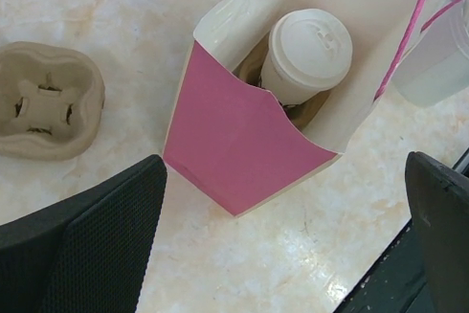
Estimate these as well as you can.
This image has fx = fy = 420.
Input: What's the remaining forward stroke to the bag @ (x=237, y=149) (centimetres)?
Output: roughly 9.5 cm
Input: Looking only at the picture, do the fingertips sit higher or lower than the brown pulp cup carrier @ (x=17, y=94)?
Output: lower
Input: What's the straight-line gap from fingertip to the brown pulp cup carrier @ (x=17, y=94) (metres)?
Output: roughly 0.364 m
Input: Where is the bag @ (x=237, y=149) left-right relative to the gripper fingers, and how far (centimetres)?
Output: left 3.6 cm
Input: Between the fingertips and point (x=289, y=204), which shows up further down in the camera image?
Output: point (x=289, y=204)
